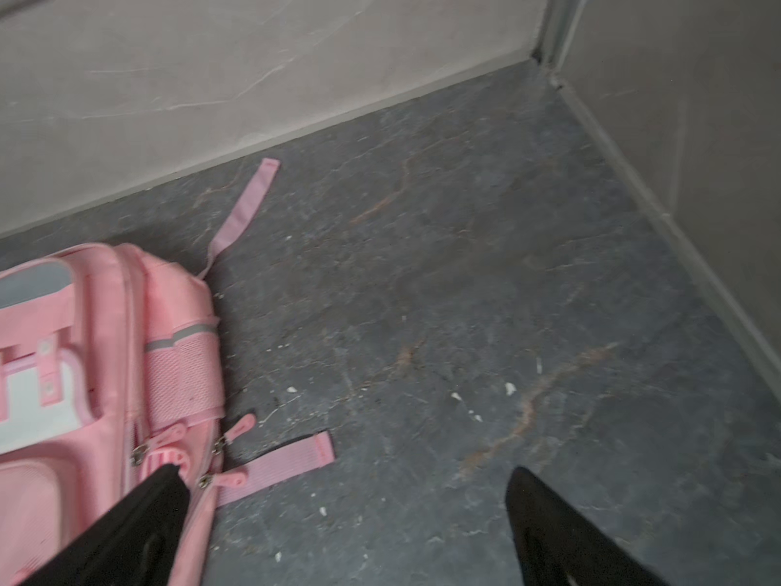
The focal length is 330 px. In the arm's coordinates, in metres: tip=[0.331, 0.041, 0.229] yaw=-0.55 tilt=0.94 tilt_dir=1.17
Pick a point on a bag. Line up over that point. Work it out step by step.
Bag: at (24, 406)
Spot straight below the gripper: (395, 471)
Gap right in the picture ≈ -0.310 m
Gap up in the picture ≈ 0.050 m
Picture right, in the arm's axes = (cos(yaw), sin(yaw)) = (cos(-0.55), sin(-0.55)) = (0.853, -0.523)
Picture up, in the arm's axes = (-sin(yaw), cos(yaw)) = (0.523, 0.853)
Move = gap right × picture right + gap up × picture up = -0.310 × (0.853, -0.523) + 0.050 × (0.523, 0.853) = (-0.238, 0.205) m
New position = tip + move = (0.331, 0.041) + (-0.238, 0.205) = (0.093, 0.246) m
Length of the move = √((-0.238)² + 0.205²) = 0.314 m
Lined up to begin with (within 0.02 m)? 0.314 ≥ 0.02, so no
